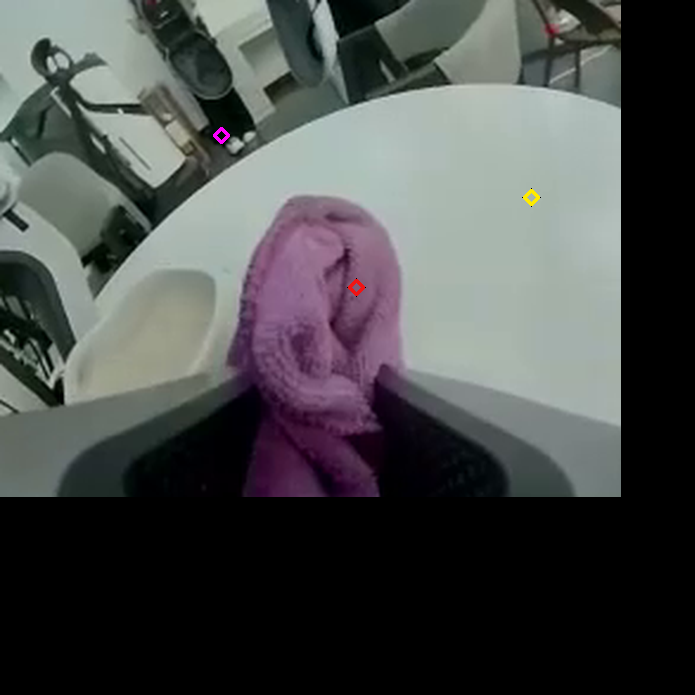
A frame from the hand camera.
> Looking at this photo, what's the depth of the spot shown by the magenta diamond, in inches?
101.1 inches
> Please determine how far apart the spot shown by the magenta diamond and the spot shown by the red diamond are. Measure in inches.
106.2 inches
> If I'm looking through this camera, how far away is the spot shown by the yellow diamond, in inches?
7.1 inches
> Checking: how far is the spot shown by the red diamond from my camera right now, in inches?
4.0 inches
